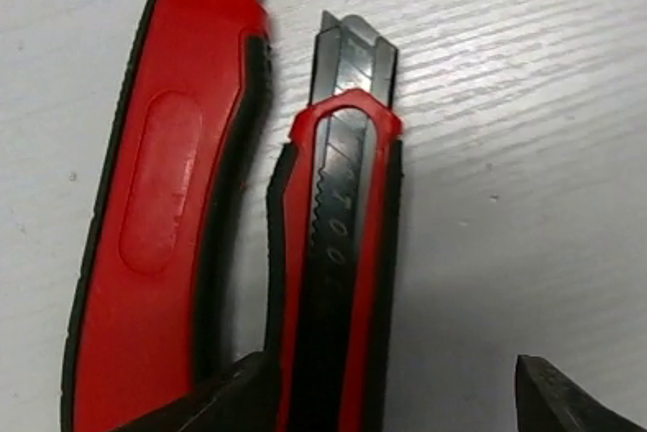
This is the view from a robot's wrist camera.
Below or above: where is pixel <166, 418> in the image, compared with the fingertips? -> Below
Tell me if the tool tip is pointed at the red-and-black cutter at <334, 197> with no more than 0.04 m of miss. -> Yep
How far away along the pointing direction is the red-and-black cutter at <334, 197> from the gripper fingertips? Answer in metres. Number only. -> 0.035
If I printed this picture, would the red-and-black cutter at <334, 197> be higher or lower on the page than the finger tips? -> Higher
